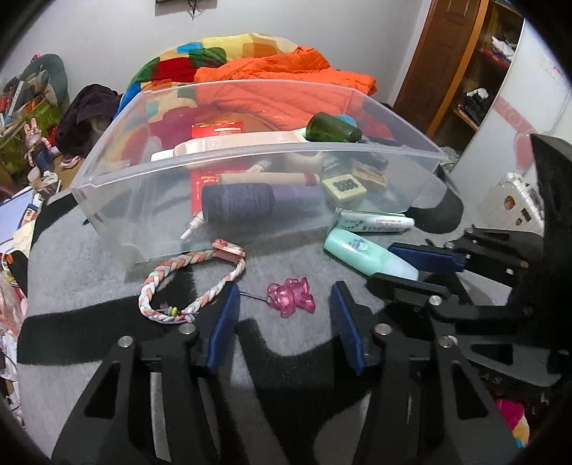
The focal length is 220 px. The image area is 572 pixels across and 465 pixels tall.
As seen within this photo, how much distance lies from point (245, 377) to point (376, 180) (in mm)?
146

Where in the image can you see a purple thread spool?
(237, 201)

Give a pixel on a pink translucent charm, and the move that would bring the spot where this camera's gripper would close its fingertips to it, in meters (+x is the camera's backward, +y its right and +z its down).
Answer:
[292, 300], offset (0.006, 0.004, 0.006)

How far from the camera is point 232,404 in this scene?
3.26 inches

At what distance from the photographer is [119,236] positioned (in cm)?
9.9

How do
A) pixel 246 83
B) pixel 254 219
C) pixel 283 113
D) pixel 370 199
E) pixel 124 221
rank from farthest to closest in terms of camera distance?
pixel 283 113, pixel 246 83, pixel 370 199, pixel 254 219, pixel 124 221

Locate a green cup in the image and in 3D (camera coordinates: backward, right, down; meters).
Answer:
(330,128), at (-0.214, 0.048, -0.110)

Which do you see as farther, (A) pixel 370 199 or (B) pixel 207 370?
(A) pixel 370 199

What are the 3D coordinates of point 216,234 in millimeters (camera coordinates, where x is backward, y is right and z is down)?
(-133, -43, 2)

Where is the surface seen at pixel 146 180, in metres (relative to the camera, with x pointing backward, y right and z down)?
(-0.082, -0.062, -0.022)

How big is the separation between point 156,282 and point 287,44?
979 millimetres

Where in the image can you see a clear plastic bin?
[250,157]

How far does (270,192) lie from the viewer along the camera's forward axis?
0.118 metres

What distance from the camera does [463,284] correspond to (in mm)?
148

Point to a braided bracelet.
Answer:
(192,279)

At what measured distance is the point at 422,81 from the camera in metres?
1.484

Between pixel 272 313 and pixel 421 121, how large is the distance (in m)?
2.366

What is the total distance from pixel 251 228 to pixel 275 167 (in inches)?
1.91

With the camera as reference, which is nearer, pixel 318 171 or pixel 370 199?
pixel 318 171

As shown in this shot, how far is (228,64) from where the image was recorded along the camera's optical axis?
0.468 metres

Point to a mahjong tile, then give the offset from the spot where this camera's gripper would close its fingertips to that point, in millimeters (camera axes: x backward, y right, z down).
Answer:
(343,185), offset (-3, 36, -63)

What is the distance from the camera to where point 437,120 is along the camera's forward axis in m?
1.032

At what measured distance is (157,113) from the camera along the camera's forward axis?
178 millimetres
